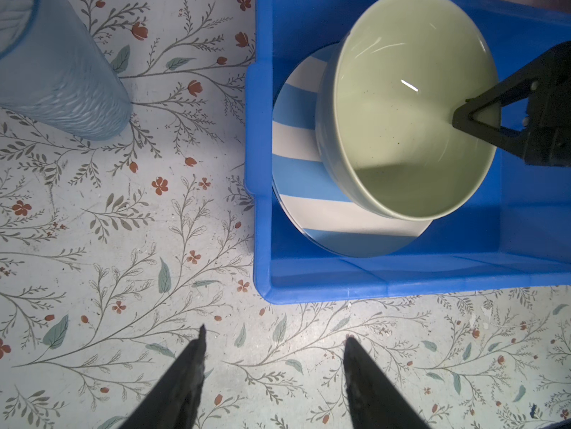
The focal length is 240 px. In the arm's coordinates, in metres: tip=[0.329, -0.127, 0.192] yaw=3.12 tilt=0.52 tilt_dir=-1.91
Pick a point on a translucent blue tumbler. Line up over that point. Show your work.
Translucent blue tumbler: pixel (40, 74)
Spot straight below the gripper: (241, 267)
Gap right in the image ≈ -0.116 m
Gap up in the image ≈ 0.125 m
Image right, in the arm's axes = (cos(yaw), sin(yaw)) = (cos(3.12), sin(3.12)) = (-1.000, 0.022)
Image up, in the arm's axes = (-sin(yaw), cos(yaw)) = (-0.022, -1.000)
Move = gap right × image right + gap up × image up = -0.116 × (-1.000, 0.022) + 0.125 × (-0.022, -1.000) = (0.113, -0.128) m
Target = tip + move = (0.329, -0.127) + (0.113, -0.128) = (0.442, -0.255) m
Distance to move = √(0.113² + (-0.128)²) = 0.171 m
Lined up before the move (within 0.02 m)? 0.171 ≥ 0.02, so no
